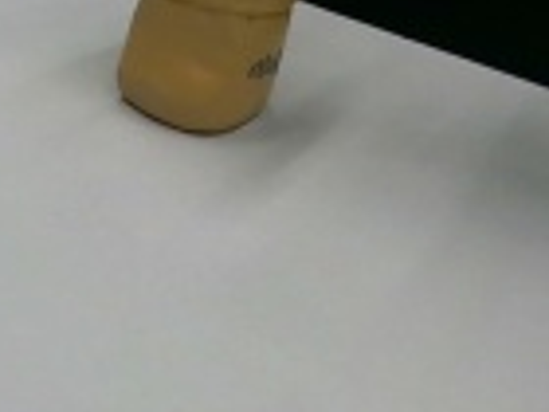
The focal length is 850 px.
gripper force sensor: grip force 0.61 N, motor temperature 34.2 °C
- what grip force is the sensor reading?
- 0.61 N
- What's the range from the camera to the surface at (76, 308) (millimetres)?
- 275 millimeters
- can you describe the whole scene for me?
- a tan, rounded object with dark markings on its side stands on a plain whitish surface, with its top cut off by the edge of the photo. soft shadows fall across the surface, and the area beyond its edge is black. the image is a bit blurry and the rest of the surface is empty.
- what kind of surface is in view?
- a plain, pale grey or white surface
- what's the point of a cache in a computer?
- it keeps often-used data close at hand so it can be fetched faster.
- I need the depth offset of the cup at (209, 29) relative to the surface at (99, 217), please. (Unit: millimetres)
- 56 millimeters
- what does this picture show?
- it shows the lower part of a tan, rounded object with some dark markings, standing on a pale surface.
